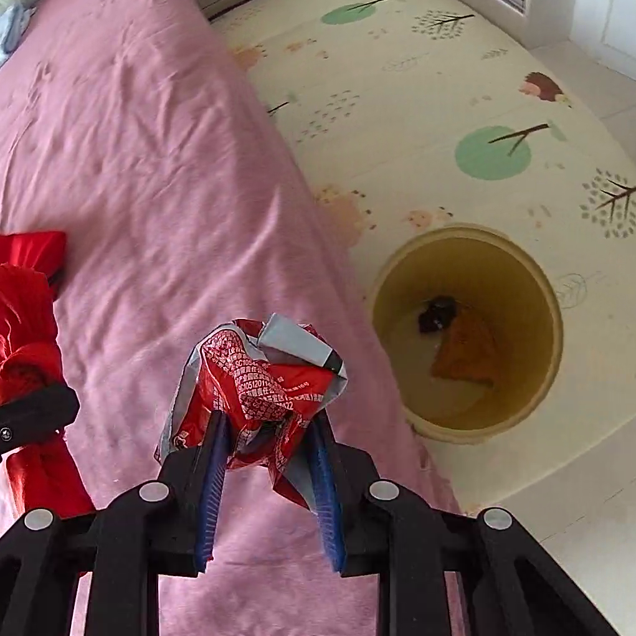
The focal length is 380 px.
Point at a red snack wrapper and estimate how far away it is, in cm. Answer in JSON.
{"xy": [272, 373], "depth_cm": 10.8}
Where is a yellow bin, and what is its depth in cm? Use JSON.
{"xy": [469, 263], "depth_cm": 53.6}
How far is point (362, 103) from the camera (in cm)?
88.0
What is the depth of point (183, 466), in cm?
9.1
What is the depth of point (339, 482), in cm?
8.3
